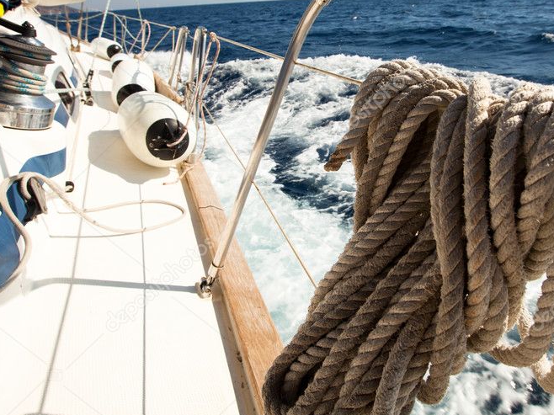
### Give me the width of the white fender located at column 155, row 129, please.
around 0.21 meters

### i need the depth for the white fender located at column 155, row 129
around 1.45 meters

